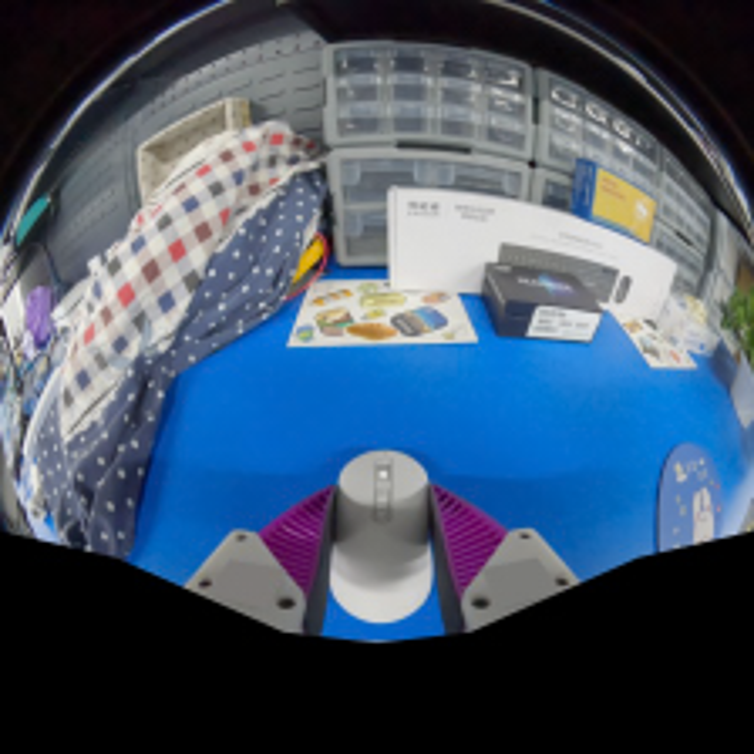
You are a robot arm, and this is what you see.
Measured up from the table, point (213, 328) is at 31mm.
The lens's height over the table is 201mm.
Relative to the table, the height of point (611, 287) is 49mm.
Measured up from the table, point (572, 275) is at 55mm.
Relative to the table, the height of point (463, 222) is 105mm.
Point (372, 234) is 63mm above the table.
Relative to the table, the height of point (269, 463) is 0mm.
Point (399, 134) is 215mm above the table.
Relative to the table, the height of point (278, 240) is 95mm.
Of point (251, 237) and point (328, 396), point (251, 237) is higher.
